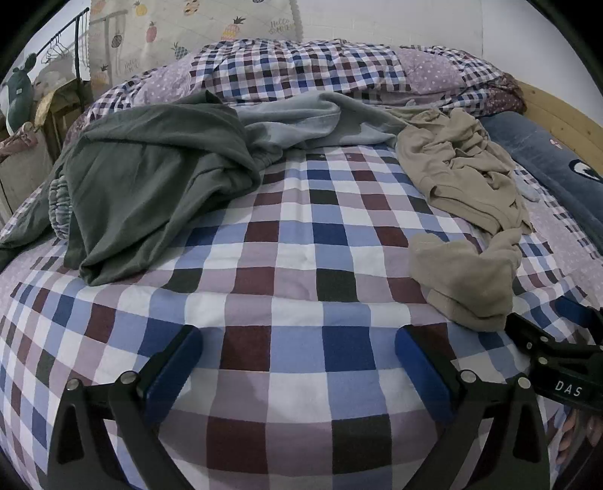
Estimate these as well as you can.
1. Is the bunched quilt at (301, 71) nearer the camera than the dark green garment at (150, 188) is?
A: Yes B: No
B
2. Tell me the distance from the viewpoint to point (384, 403).
A: 46 mm B: 80 mm C: 27 mm D: 15 mm
B
3. Could you estimate how far point (422, 238) is from the camera?
A: 46 mm B: 144 mm C: 81 mm D: 26 mm
B
4. Which is at less depth: the checked bed at (294, 264) or point (326, 354)?
A: the checked bed at (294, 264) B: point (326, 354)
B
5. how much further back is point (425, 275) compared to point (398, 433)
A: 57 mm B: 35 mm
A
6. Give the depth of the pale grey-blue garment at (312, 120) relative to the camera.
A: 162 mm B: 424 mm C: 262 mm D: 685 mm
C
7. Okay, point (435, 229) versus point (404, 279): which one's closer to the camera?
A: point (404, 279) B: point (435, 229)
A
